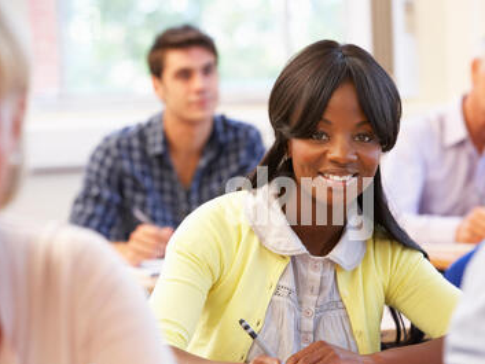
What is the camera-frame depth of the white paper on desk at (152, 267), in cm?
384.1
